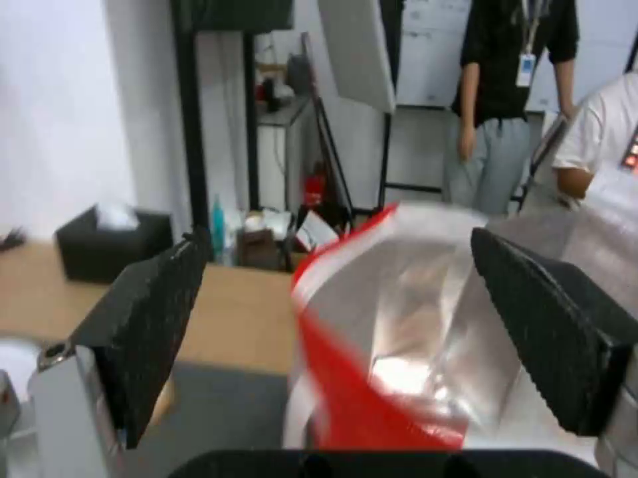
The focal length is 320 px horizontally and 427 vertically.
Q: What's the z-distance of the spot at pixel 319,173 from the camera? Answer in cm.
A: Depth: 290 cm.
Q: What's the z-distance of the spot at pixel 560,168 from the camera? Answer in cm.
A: Depth: 154 cm.
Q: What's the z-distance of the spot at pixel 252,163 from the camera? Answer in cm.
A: Depth: 141 cm.
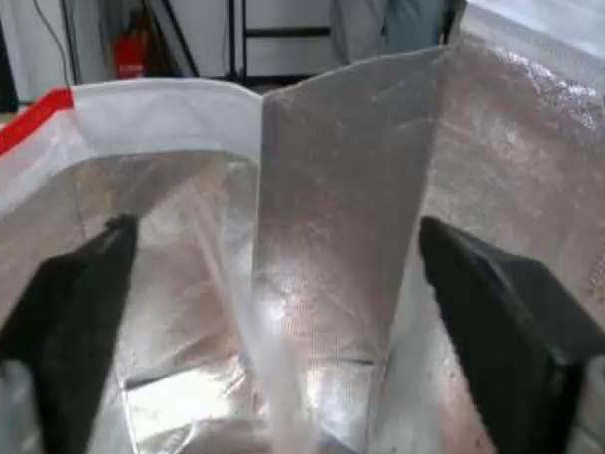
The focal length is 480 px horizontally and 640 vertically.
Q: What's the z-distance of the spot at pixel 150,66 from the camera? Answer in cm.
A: Depth: 252 cm.
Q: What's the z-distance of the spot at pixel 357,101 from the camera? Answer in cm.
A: Depth: 24 cm.
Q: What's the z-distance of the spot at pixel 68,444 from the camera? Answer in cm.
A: Depth: 8 cm.
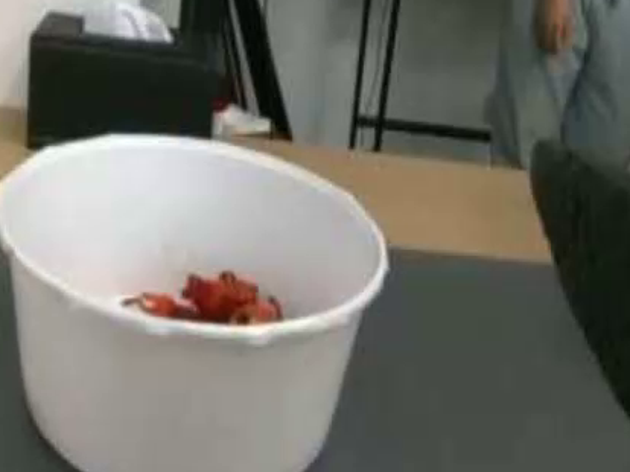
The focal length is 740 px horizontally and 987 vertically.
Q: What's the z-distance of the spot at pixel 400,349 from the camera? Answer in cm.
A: Depth: 56 cm.
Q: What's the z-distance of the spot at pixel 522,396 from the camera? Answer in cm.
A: Depth: 54 cm.
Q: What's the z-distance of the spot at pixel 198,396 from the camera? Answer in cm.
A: Depth: 35 cm.
